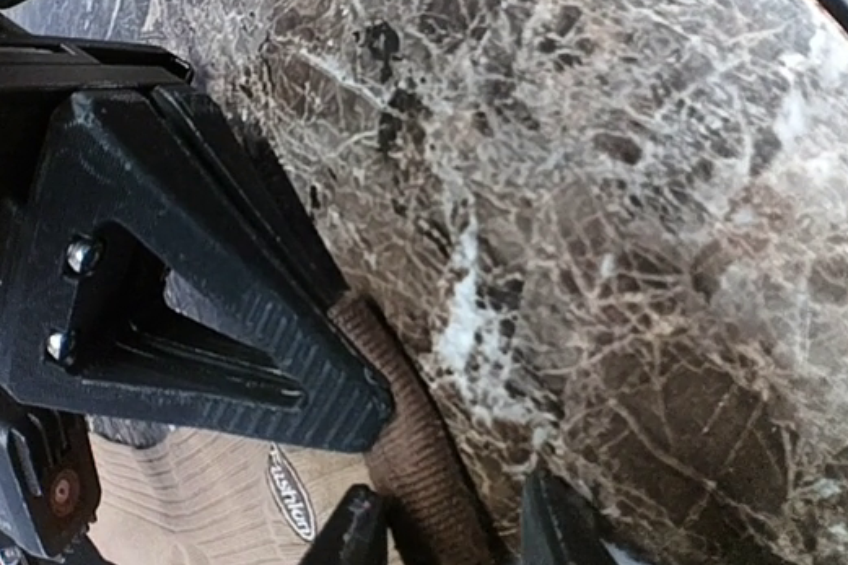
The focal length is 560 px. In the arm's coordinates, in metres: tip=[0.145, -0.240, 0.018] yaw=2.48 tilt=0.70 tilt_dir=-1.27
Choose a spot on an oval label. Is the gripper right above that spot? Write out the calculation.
Oval label: pixel (290, 495)
Going straight down, the gripper lands at: (486, 480)
Offset right in the image ≈ -0.057 m
Offset up in the image ≈ -0.023 m
Image right, in the arm's axes = (cos(yaw), sin(yaw)) = (cos(2.48), sin(2.48)) = (-0.789, 0.614)
Image up, in the arm's axes = (-sin(yaw), cos(yaw)) = (-0.614, -0.789)
Move = offset right · image right + offset up · image up = -0.057 · (-0.789, 0.614) + (-0.023) · (-0.614, -0.789) = (0.059, -0.017) m
Target = tip + move = (0.145, -0.240) + (0.059, -0.017) = (0.204, -0.257) m
Distance to move = √(0.059² + (-0.017)²) = 0.061 m
Lined up (within 0.02 m)? 0.061 ≥ 0.02, so no
